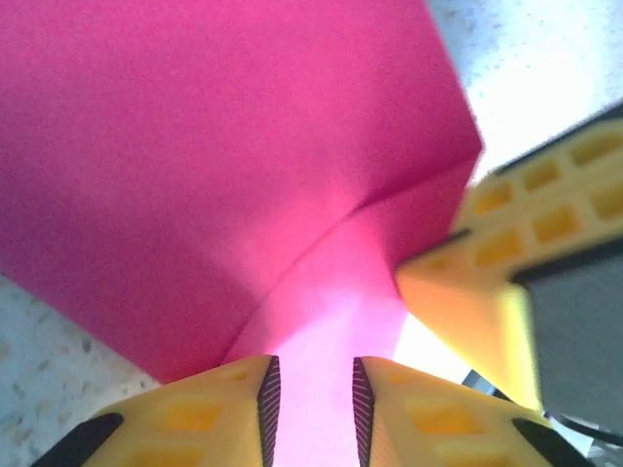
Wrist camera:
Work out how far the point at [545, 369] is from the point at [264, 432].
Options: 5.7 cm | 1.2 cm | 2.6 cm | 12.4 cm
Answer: 5.7 cm
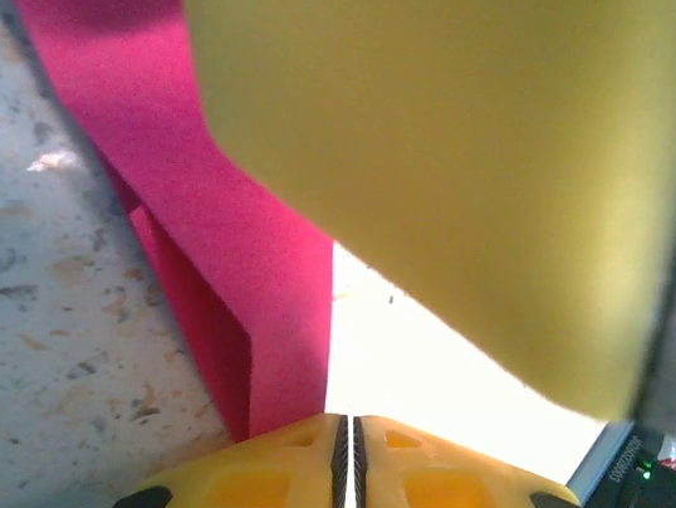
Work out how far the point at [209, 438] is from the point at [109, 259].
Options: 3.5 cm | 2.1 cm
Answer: 3.5 cm
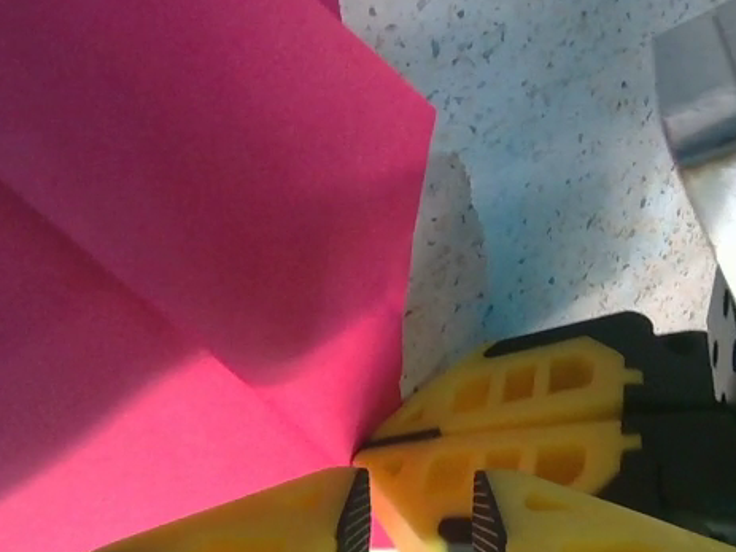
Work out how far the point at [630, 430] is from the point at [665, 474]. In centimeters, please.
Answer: 1.1 cm
